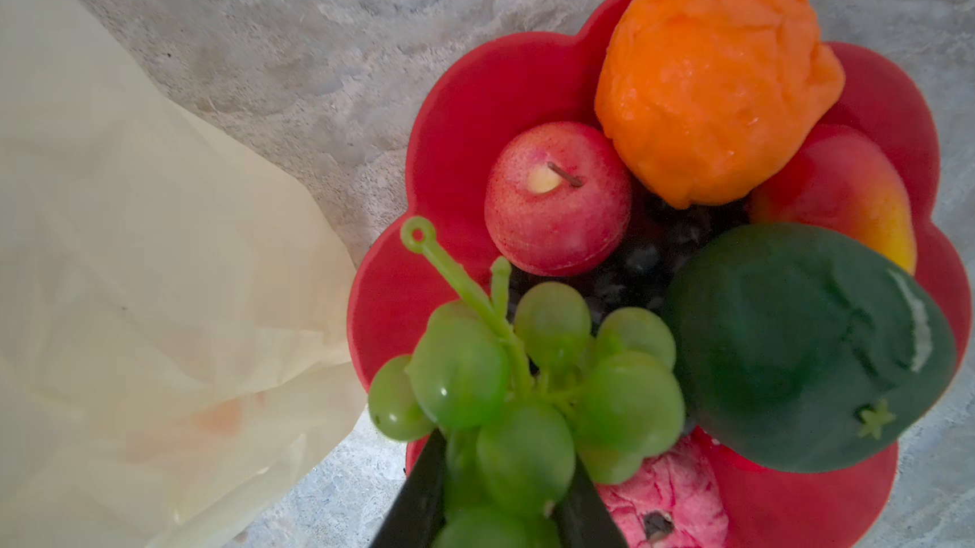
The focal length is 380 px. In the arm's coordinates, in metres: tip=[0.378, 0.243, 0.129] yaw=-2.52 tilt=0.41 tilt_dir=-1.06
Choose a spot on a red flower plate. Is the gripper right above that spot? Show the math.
Red flower plate: at (518, 84)
Spot straight below the gripper: (487, 311)
Offset right in the image ≈ 0.011 m
Offset up in the image ≈ 0.099 m
Image right, in the arm's axes = (cos(yaw), sin(yaw)) = (cos(-2.52), sin(-2.52)) = (-0.813, -0.582)
Image up, in the arm's axes = (-sin(yaw), cos(yaw)) = (0.582, -0.813)
Move = offset right × image right + offset up × image up = 0.011 × (-0.813, -0.582) + 0.099 × (0.582, -0.813) = (0.049, -0.087) m
Goal = tip + move = (0.378, 0.243) + (0.049, -0.087) = (0.427, 0.156) m
Length of the move = √(0.049² + (-0.087)²) = 0.100 m
Lined up (within 0.02 m)? 0.100 ≥ 0.02, so no
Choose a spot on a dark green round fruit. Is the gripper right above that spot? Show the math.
Dark green round fruit: at (818, 352)
Spot straight below the gripper: (487, 311)
Offset right in the image ≈ 0.084 m
Offset up in the image ≈ 0.020 m (as if seen from straight overhead; perspective puts the point's pixel below the landing spot)
Image right, in the arm's axes = (cos(yaw), sin(yaw)) = (cos(-2.52), sin(-2.52)) = (-0.813, -0.582)
Image up, in the arm's axes = (-sin(yaw), cos(yaw)) = (0.582, -0.813)
Move = offset right × image right + offset up × image up = 0.084 × (-0.813, -0.582) + 0.020 × (0.582, -0.813) = (-0.057, -0.065) m
Goal = tip + move = (0.378, 0.243) + (-0.057, -0.065) = (0.321, 0.178) m
Length of the move = √((-0.057)² + (-0.065)²) = 0.086 m
Lined up (within 0.02 m)? 0.086 ≥ 0.02, so no
